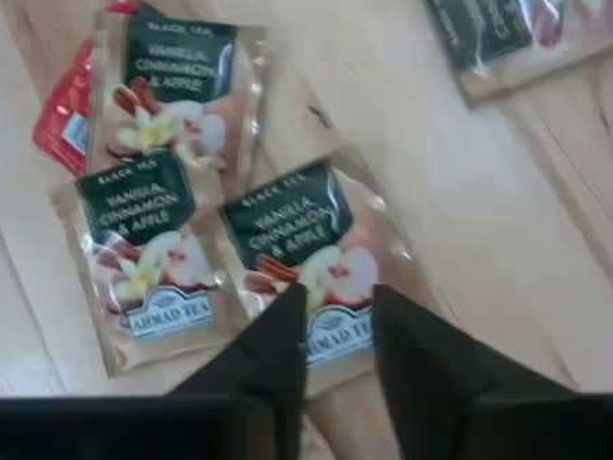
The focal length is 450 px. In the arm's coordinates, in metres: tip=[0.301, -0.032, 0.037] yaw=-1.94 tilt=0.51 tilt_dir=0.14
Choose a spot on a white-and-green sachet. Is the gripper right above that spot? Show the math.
White-and-green sachet: pixel (329, 305)
Where the gripper would land: (363, 287)
Error right in the image ≈ -0.012 m
Error up in the image ≈ -0.006 m
Image right, in the arm's axes = (cos(yaw), sin(yaw)) = (cos(-1.94), sin(-1.94)) = (-0.361, -0.933)
Image up, in the arm's axes = (-sin(yaw), cos(yaw)) = (0.933, -0.361)
Move = error right · image right + error up · image up = -0.012 · (-0.361, -0.933) + (-0.006) · (0.933, -0.361) = (-0.001, 0.013) m
Goal = tip + move = (0.301, -0.032) + (-0.001, 0.013) = (0.300, -0.019) m
Length of the move = √((-0.001)² + 0.013²) = 0.013 m
Lined up (within 0.02 m)? 0.013 < 0.02, so yes
